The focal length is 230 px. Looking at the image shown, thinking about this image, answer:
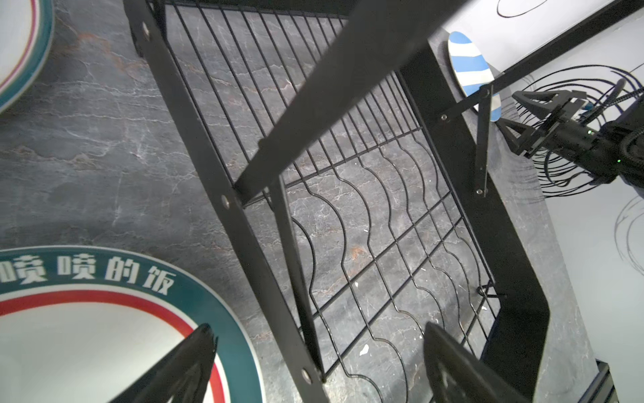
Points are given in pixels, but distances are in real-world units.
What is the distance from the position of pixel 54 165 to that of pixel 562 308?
2.524ft

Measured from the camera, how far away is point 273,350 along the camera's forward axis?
6.56 inches

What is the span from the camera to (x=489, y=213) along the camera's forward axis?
27.8 cm

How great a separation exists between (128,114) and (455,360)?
0.729 ft

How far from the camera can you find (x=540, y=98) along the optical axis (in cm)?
43.7

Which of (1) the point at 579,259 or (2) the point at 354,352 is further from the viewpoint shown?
(1) the point at 579,259

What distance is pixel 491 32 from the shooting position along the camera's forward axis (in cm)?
55.2

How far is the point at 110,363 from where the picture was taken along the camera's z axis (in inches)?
4.71

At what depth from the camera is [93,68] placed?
151mm

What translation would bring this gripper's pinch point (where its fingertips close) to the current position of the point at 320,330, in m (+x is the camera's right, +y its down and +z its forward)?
(0.000, 0.048, 0.092)

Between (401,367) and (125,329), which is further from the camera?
(401,367)

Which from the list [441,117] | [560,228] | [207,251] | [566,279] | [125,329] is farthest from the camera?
[560,228]

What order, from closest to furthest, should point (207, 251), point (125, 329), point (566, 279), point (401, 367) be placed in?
point (125, 329), point (207, 251), point (401, 367), point (566, 279)

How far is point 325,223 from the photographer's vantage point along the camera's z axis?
0.695ft

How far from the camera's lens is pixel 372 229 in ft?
0.783

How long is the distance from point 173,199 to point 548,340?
0.611 m

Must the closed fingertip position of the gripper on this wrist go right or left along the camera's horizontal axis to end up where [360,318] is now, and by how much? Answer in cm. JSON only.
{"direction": "right", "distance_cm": 3.7}

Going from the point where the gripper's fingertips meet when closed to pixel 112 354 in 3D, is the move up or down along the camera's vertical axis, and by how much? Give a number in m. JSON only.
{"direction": "down", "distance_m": 0.026}

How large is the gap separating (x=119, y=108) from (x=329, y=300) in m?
0.206

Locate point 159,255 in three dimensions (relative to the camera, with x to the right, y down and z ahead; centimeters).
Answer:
(-10.5, 3.1, 14.6)

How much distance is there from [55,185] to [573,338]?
2.601ft

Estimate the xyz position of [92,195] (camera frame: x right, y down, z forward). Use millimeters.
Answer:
(-138, -5, 136)

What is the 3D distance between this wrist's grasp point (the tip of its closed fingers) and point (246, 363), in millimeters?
74

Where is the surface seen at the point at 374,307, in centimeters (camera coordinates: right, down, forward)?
(5.3, 9.4, 21.9)

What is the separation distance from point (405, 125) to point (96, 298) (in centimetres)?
34.5

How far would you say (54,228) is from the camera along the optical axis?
125 millimetres
